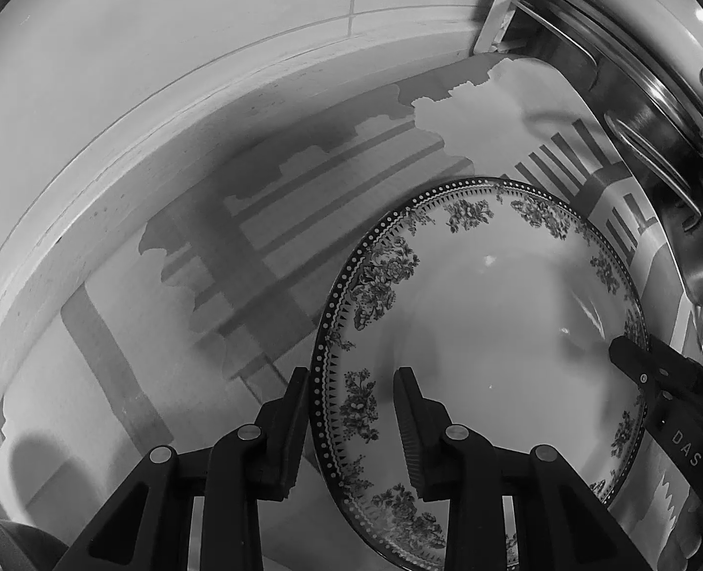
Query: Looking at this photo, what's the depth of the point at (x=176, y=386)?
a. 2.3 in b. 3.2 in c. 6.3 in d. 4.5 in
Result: d
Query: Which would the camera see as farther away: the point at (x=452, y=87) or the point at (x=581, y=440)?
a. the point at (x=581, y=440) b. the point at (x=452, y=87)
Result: b
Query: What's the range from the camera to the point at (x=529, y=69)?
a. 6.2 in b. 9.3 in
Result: a
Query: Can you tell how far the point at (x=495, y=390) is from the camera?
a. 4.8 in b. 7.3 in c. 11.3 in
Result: a
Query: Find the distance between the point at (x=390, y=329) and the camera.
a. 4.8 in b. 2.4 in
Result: a
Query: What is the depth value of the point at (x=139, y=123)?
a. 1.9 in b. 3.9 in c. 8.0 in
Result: b
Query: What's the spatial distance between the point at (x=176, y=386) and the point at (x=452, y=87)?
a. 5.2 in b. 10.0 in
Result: b
